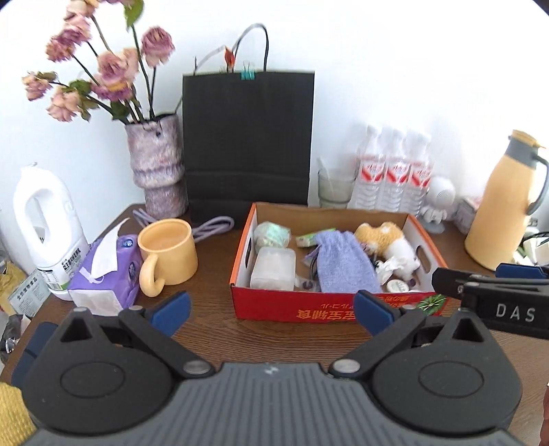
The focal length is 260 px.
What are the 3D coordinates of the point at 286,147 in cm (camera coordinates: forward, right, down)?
(45.8, 2.6, -15.2)

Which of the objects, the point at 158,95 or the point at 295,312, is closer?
the point at 295,312

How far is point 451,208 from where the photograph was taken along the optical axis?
600 mm

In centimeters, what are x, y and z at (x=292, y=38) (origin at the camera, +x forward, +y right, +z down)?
(43.2, 4.3, -40.3)

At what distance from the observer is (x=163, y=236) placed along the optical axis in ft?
1.447

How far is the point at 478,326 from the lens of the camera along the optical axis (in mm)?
65

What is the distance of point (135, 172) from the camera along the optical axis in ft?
1.672

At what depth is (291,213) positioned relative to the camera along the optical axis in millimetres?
508

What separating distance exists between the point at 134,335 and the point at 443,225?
2.342 feet

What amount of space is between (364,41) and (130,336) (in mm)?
612

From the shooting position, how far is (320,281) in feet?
1.235

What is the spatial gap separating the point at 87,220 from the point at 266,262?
0.731 m

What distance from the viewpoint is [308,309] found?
13.07 inches

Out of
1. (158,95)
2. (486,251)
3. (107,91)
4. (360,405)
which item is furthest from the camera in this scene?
(158,95)

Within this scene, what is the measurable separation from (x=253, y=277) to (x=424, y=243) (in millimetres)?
318

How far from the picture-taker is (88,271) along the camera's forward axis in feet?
1.040

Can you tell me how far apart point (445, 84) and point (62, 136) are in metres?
1.087

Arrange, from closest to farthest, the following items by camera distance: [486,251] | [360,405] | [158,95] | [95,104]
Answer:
[360,405] < [95,104] < [486,251] < [158,95]

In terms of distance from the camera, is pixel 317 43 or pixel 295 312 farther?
pixel 317 43

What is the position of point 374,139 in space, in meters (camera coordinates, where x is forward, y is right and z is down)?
(0.504, 0.223, -0.197)

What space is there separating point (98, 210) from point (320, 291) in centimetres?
74.2

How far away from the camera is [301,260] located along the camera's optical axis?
0.470 metres
